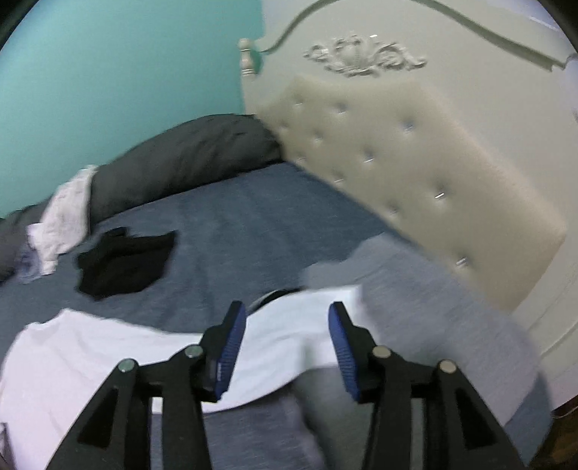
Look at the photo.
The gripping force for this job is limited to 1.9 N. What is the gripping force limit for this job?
The gripping force limit is 1.9 N.
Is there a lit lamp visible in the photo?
No, there is no lit lamp in view.
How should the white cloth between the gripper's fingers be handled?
Grip it gently and avoid snagging it.
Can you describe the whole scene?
A two-fingered black gripper is over a bed with dark bedding, next to a piece of white cloth. More white cloth and a crumpled black cloth lie on the bed, along with dark grey pillows. Behind them are a pale tufted headboard with carved trim and a teal wall.
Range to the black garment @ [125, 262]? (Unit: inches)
16.6 inches
